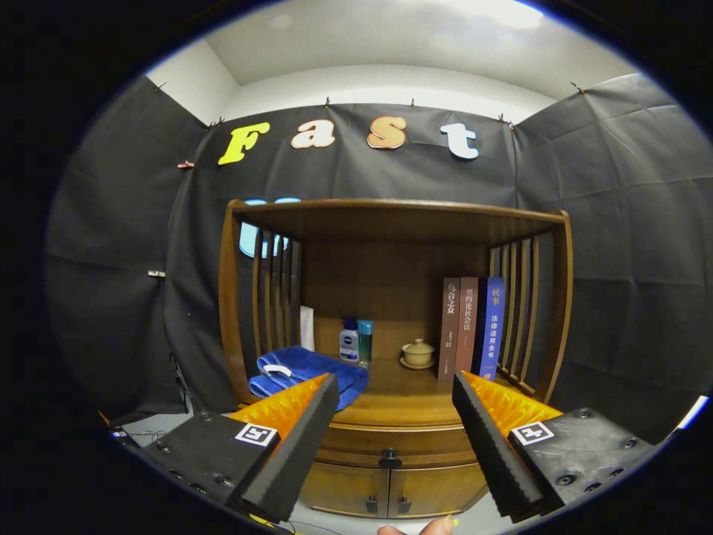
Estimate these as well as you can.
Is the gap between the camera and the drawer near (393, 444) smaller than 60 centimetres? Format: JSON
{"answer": true}
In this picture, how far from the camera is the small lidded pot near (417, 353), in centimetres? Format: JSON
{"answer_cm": 51.4}
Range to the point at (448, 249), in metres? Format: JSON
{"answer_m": 0.622}
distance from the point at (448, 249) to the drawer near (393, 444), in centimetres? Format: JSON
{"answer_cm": 54.9}
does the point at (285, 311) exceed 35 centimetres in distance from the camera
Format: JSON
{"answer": true}
